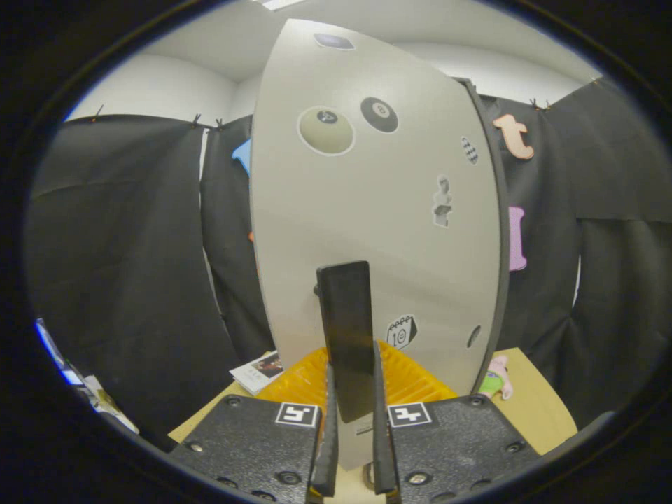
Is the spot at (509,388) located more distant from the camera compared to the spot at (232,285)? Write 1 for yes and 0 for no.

0

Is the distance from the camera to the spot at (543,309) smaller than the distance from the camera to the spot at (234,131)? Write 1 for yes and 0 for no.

1

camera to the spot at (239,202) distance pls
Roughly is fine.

approx. 100 centimeters

